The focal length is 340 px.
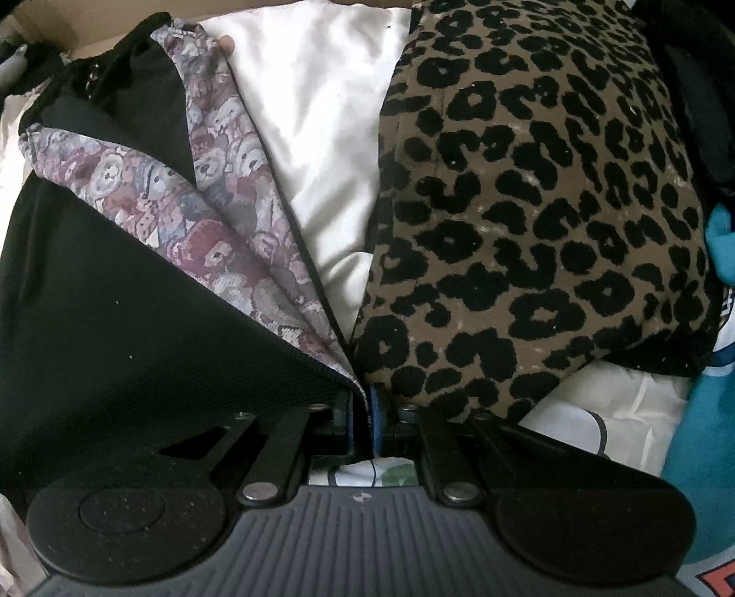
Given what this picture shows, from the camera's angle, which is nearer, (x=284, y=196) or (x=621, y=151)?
(x=621, y=151)

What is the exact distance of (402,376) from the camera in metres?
0.172

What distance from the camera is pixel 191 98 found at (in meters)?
0.228

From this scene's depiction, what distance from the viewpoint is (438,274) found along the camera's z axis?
17.0 centimetres

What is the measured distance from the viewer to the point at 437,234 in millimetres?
163

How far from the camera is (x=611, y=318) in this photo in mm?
135

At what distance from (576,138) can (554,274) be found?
72 mm

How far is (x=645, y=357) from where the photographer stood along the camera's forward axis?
14.7 cm

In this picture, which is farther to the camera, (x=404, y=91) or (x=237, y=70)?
(x=237, y=70)

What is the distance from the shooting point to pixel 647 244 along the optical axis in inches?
5.31

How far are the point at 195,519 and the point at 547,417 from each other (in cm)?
17.3

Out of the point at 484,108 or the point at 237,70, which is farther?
the point at 237,70

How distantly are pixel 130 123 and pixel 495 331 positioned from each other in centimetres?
35.1

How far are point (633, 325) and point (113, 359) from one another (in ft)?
0.981

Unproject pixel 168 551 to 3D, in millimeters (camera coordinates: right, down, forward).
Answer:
(-32, 40, 37)

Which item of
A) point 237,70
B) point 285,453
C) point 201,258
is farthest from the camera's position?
point 237,70

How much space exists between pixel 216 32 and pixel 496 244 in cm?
39.7

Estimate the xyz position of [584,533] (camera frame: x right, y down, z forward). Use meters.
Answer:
(0.038, 0.040, 0.041)

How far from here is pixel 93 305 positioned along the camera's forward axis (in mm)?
184

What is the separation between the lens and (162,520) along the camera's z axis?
0.145 ft

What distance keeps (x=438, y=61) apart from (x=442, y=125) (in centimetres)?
4.7

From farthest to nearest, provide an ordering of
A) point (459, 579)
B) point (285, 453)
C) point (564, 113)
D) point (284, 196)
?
point (284, 196) → point (564, 113) → point (285, 453) → point (459, 579)

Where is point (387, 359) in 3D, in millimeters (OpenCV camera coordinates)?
(9, 28, 177)
